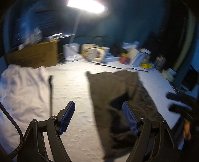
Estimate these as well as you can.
Operator: How far back from the lens is pixel (128, 41) (cm)?
Robot: Around 44.0 centimetres.
Operator: Depth-wise, pixel (107, 59) or the dark garment @ (115, 89): which comes first?
Robot: The dark garment @ (115, 89).
Operator: How far into the scene is pixel (44, 122), counting from the camera (cm)?
Robot: Around 6.2 centimetres.
Operator: The brown cardboard box @ (37, 54) is how far from the camera (cm)?
Robot: Around 22.1 centimetres.
